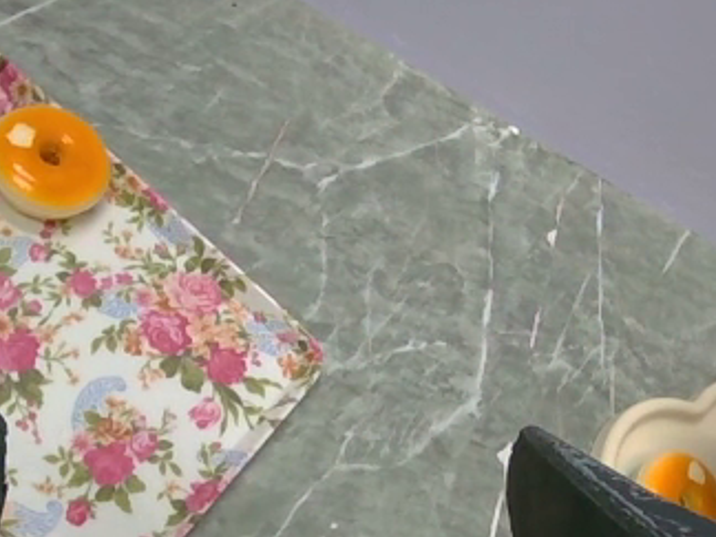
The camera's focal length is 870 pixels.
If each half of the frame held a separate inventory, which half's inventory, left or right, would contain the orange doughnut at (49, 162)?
left
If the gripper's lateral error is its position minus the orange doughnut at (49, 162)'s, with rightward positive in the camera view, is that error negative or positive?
positive
